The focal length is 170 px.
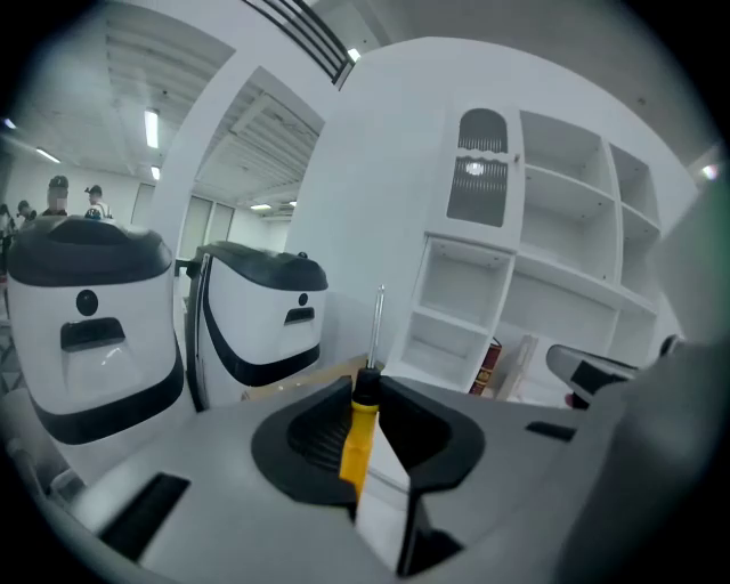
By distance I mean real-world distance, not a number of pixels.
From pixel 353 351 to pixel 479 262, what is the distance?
2.694ft

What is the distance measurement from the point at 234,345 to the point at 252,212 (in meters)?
7.064

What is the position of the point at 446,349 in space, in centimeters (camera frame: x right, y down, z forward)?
(38.2, 26.8, 73.3)

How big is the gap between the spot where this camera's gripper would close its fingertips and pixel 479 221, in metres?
0.574

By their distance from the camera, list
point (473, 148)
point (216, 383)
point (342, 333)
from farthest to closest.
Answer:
1. point (342, 333)
2. point (216, 383)
3. point (473, 148)

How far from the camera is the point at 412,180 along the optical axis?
0.828 metres

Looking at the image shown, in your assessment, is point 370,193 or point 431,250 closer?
point 431,250

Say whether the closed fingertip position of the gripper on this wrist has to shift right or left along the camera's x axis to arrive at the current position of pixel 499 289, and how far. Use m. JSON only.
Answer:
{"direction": "right", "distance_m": 0.448}

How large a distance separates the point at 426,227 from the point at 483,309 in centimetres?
43.7

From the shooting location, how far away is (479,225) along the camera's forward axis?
46.4 centimetres

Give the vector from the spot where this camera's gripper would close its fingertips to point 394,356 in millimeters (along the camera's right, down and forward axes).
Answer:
(105, 191, 514)

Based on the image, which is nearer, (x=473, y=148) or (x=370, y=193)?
(x=473, y=148)

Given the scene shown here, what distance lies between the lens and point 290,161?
7.842 feet

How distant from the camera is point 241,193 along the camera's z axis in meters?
4.064

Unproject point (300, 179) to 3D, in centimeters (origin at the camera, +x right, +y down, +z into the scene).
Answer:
(-129.4, -229.4, 303.9)

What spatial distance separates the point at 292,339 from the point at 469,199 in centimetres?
85.9

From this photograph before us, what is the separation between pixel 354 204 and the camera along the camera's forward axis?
3.377 ft

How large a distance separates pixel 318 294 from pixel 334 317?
1.079 ft

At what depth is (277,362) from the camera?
633 millimetres

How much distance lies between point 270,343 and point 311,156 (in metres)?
1.601

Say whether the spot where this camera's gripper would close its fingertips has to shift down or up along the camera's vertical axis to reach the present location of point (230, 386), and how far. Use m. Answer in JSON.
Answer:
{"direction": "down", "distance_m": 0.304}

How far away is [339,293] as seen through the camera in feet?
3.525

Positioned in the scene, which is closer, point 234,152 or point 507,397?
point 507,397

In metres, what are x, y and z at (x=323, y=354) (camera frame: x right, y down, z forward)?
(-0.281, 0.431, 1.135)

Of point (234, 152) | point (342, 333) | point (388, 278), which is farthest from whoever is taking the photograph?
point (234, 152)

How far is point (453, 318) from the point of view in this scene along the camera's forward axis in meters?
0.523

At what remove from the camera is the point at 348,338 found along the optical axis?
3.374 feet
